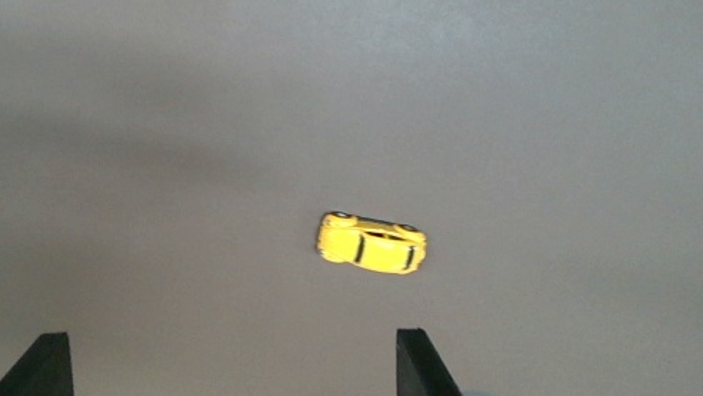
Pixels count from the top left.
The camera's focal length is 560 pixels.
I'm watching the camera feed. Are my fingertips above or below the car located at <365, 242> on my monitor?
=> In the picture, the fingertips are below the car located at <365, 242>.
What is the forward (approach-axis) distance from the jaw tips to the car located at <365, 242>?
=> About 35.8 centimeters along the axis.
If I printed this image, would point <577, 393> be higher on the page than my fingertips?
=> No.
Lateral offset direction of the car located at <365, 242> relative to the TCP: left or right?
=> Confirmed: right.
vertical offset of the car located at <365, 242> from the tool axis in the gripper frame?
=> Move the gripper 8.4 centimeters down.
